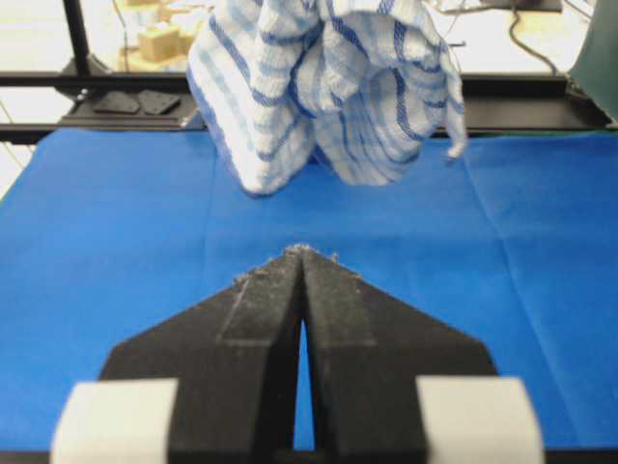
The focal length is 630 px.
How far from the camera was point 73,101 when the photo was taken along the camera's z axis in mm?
856

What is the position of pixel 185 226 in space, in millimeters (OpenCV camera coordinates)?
(-115, -15, 605)

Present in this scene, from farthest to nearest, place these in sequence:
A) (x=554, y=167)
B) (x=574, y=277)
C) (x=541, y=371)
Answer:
1. (x=554, y=167)
2. (x=574, y=277)
3. (x=541, y=371)

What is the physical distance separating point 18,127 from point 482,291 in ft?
1.927

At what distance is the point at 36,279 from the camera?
539 millimetres

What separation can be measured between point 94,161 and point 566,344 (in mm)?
517

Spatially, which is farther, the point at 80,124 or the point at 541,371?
the point at 80,124

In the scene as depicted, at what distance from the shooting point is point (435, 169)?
702mm

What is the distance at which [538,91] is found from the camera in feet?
2.923

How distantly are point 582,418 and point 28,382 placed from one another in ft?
1.281

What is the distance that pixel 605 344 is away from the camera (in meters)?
0.491

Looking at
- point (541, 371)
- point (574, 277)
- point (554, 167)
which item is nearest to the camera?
point (541, 371)

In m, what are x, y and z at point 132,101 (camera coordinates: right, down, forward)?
(-0.230, -0.187, 0.839)

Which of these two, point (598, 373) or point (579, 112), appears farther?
point (579, 112)

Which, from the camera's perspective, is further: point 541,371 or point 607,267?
point 607,267

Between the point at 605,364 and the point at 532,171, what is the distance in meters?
0.289

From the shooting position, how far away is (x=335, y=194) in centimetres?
65.7

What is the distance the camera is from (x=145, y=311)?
509mm

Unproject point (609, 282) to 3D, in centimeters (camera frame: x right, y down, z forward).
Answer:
(26.8, 3.6, 55.1)

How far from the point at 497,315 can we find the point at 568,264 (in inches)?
4.23

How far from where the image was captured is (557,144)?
0.748 m

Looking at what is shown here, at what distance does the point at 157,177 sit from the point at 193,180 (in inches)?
1.54

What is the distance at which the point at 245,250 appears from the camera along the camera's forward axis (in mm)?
577
